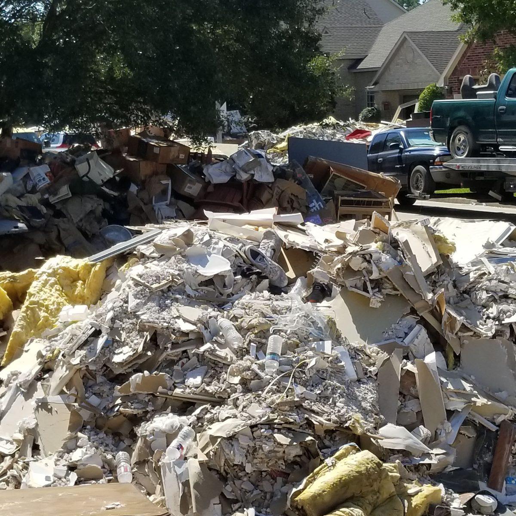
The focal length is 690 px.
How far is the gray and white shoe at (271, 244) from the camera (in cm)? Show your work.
Edges: (276, 232), (266, 257)
Actual size across the line of sight ≈ 26.4 cm
Size in the image = √((276 - 266)² + (257 - 232)²) = 27 px
Depth = focal length × actual size / size in the image = 690 × 26.4 / 27 = 674.7 cm
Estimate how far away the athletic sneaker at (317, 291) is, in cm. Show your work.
Edges: (306, 296), (330, 296)
Actual size across the line of sight ≈ 22.5 cm
Size in the image = 330 - 306 = 24 px
Depth = focal length × actual size / size in the image = 690 × 22.5 / 24 = 646.9 cm
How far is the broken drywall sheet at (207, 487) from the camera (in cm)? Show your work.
Edges: (195, 458), (201, 515)
Actual size across the line of sight ≈ 35.7 cm
Size in the image = √((201 - 195)² + (515 - 458)²) = 57 px
Depth = focal length × actual size / size in the image = 690 × 35.7 / 57 = 432.2 cm
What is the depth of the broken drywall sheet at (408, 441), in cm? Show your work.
Edges: (378, 440), (431, 453)
Actual size across the line of sight ≈ 37.0 cm
Size in the image = √((431 - 378)² + (453 - 440)²) = 55 px
Depth = focal length × actual size / size in the image = 690 × 37.0 / 55 = 464.2 cm
